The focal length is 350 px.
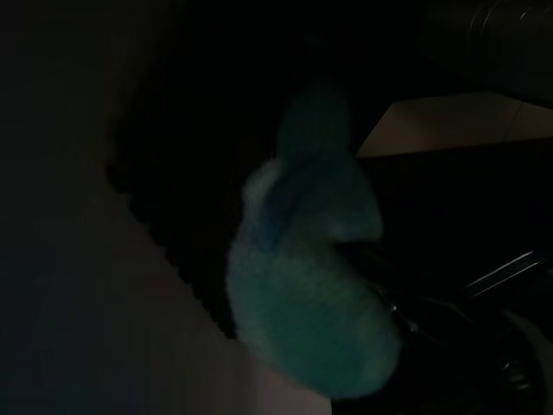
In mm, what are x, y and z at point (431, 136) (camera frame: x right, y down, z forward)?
(388, -168, 875)

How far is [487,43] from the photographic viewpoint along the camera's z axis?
1.047ft

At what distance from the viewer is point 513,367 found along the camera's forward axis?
121 millimetres

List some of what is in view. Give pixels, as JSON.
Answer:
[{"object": "pom-pom", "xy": [307, 269]}]

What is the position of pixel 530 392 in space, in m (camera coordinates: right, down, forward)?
(0.087, 0.065, 0.120)

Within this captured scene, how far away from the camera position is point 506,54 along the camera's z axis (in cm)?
30.5

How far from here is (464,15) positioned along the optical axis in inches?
12.96

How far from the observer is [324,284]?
0.349 feet

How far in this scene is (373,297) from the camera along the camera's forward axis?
108 millimetres

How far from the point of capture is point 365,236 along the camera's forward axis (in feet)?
0.394

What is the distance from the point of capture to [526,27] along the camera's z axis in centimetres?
28.7
